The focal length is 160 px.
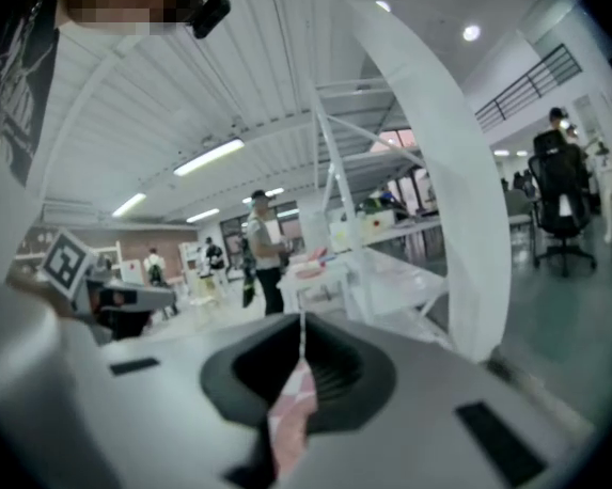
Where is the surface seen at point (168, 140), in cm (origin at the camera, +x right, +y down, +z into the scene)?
(-198.0, -146.2, 158.8)

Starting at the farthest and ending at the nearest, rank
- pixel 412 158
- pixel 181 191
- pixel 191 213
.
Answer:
pixel 191 213 > pixel 181 191 > pixel 412 158

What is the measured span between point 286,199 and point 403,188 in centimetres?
455.9

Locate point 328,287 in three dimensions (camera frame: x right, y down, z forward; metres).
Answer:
(0.436, 0.844, 3.058)

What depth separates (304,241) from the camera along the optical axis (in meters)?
5.423

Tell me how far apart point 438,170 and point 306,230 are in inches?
192.58

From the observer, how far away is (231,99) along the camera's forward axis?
137.8cm

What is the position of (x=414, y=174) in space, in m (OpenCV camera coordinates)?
(4.472, -2.805, 5.465)

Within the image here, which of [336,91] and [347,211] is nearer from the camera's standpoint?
[347,211]

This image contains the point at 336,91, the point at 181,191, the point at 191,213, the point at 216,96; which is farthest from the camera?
the point at 191,213

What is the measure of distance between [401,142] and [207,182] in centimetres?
717.5

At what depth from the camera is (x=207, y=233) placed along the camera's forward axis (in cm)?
449.9

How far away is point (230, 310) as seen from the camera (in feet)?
9.577

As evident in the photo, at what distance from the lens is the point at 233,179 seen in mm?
3605

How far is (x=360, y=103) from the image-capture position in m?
0.783

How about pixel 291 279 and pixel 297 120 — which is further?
pixel 297 120

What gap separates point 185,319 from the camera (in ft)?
8.664

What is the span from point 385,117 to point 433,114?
67.1cm

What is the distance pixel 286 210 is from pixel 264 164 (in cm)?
182.5

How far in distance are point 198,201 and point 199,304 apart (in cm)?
332.4

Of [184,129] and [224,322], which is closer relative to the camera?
[184,129]

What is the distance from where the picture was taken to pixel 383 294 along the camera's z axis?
0.979 m

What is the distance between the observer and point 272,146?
270.9 centimetres
